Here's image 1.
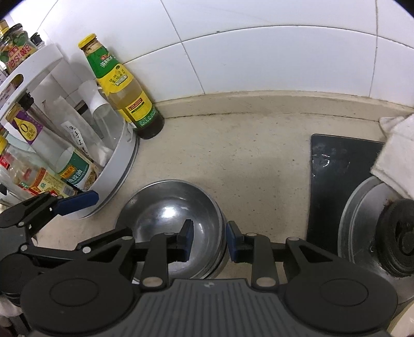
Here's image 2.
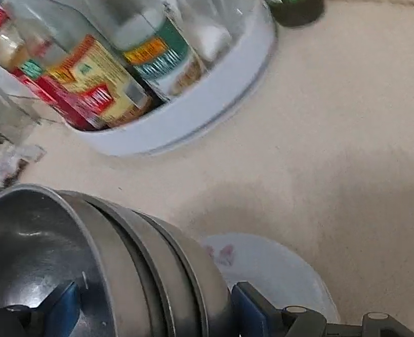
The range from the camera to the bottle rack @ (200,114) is 0.37 m.
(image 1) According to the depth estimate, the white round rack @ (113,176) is 0.34 m from the camera.
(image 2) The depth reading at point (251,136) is 0.36 m.
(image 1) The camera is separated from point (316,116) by 0.30 m.
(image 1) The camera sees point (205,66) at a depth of 0.30 m.
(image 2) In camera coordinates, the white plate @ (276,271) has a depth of 0.24 m.
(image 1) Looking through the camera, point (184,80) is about 0.35 m away.
